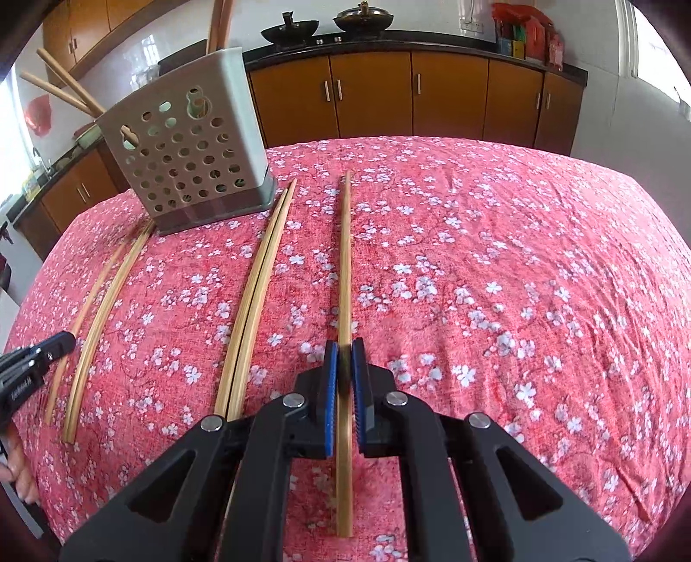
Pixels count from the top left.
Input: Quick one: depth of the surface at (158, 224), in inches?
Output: Approximately 8.6 in.
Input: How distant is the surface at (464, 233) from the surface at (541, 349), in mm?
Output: They're about 101 mm apart.
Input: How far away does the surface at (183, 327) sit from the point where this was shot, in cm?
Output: Its depth is about 15.0 cm.
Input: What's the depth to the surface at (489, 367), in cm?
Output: I'd estimate 11.7 cm.
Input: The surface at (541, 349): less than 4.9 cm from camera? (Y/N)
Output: N.
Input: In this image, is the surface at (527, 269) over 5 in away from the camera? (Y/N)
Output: Y.
